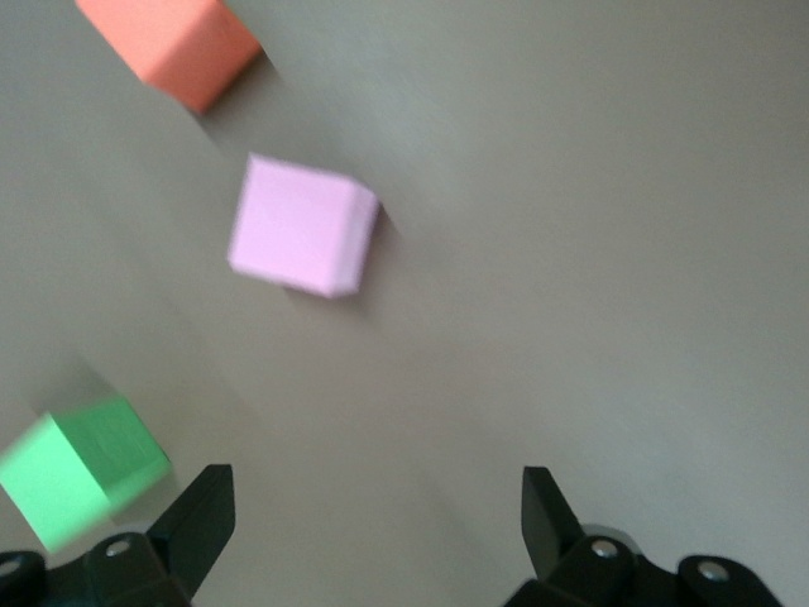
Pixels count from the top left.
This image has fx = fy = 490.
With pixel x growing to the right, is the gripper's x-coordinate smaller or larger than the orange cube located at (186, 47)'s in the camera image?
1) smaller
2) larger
2
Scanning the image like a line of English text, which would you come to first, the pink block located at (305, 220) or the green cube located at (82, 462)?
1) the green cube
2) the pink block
1
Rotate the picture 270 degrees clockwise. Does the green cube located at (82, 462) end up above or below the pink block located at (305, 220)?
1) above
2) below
2
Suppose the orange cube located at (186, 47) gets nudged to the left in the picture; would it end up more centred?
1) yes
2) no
2
